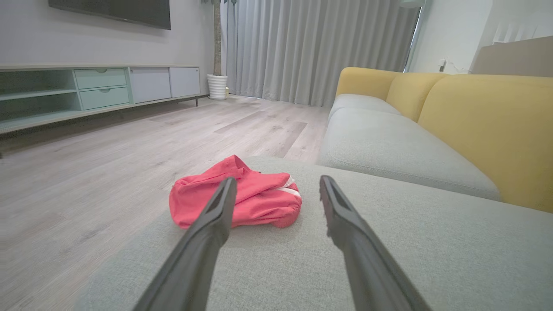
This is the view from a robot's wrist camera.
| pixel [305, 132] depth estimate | 2.2m |
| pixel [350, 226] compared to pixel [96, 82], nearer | Pixel [350, 226] |
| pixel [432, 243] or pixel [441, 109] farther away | Pixel [441, 109] |
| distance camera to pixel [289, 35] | 3.5m |
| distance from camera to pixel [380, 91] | 2.6m |
